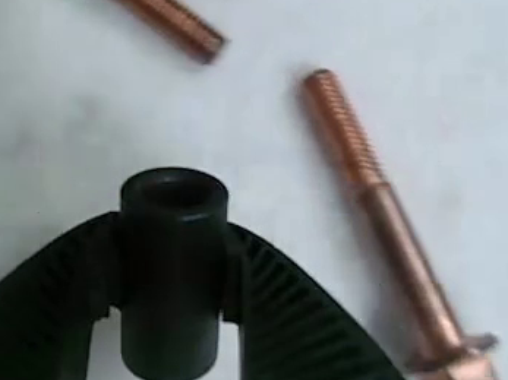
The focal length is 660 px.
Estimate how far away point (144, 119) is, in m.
0.159
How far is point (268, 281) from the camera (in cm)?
11.4
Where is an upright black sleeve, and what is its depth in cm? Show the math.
Location: (173, 266)
Endpoints: (125, 276), (227, 276)
Size in pixels = 227 - 125 = 102 px
Actual size ~ 1.9 cm
Distance = focal length * actual size / size in pixels = 660 * 1.9 / 102 = 12.3 cm
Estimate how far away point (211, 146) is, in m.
0.158
